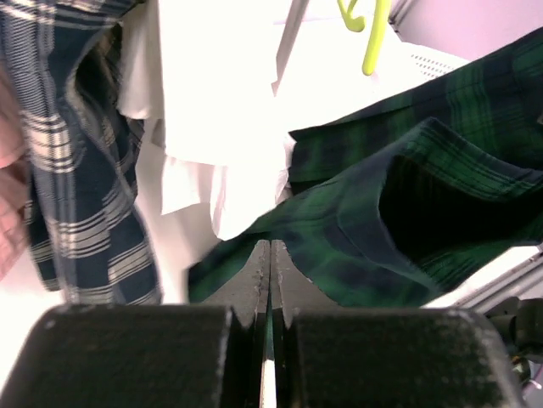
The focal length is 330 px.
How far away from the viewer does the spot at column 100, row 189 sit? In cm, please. 24.8 centimetres.
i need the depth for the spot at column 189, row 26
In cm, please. 19.0 centimetres.
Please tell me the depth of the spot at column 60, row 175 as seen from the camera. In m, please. 0.202 metres.
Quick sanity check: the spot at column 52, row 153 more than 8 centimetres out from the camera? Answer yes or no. Yes.
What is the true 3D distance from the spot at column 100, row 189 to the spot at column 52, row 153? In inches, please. 2.4 inches.
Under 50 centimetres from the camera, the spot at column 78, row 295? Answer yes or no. Yes.
